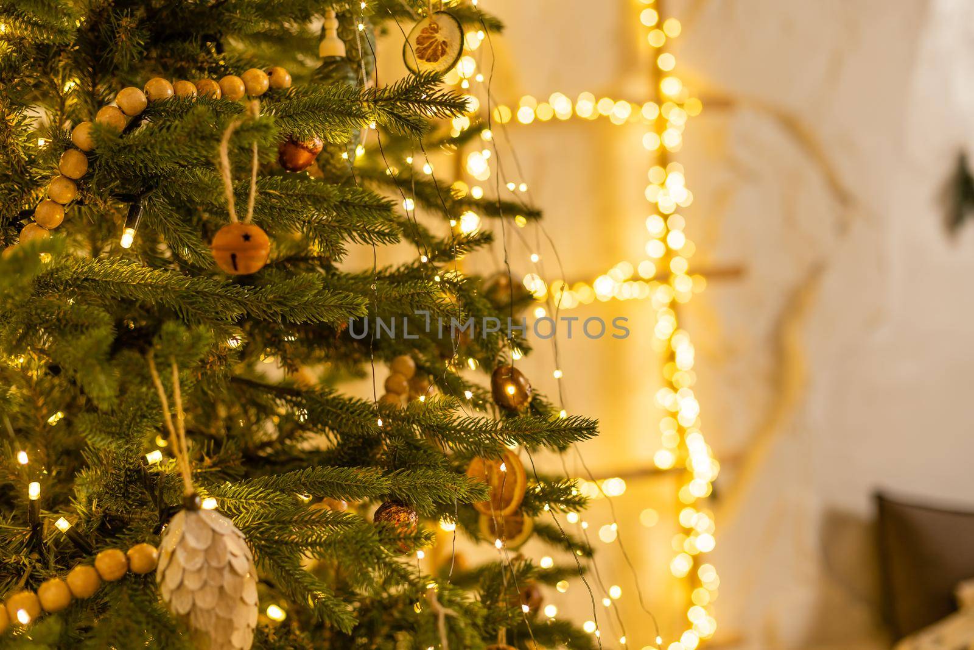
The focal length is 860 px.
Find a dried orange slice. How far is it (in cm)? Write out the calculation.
Location: (500, 482)
Opposite edges: (496, 459), (504, 513)
Apparent size = √((504 - 496)² + (513 - 459)²) = 55 px
True size ≈ 4.7 cm
Depth = focal length × true size / apparent size = 860 × 4.7 / 55 = 73.5 cm
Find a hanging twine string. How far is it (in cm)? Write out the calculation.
Location: (179, 421)
Opposite edges: (150, 354), (190, 493)
Apparent size = √((190 - 150)² + (493 - 354)²) = 145 px
True size ≈ 9.1 cm
Depth = focal length × true size / apparent size = 860 × 9.1 / 145 = 54.0 cm
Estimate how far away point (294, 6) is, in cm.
73.3
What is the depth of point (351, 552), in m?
0.545
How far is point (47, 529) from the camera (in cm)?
61.5
